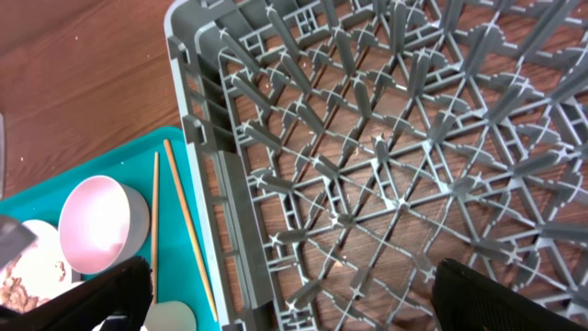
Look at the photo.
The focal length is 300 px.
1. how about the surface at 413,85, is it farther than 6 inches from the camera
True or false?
True.
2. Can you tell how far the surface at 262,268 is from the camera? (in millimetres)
305
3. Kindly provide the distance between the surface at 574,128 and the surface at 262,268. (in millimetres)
313
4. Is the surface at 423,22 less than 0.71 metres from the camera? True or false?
True.
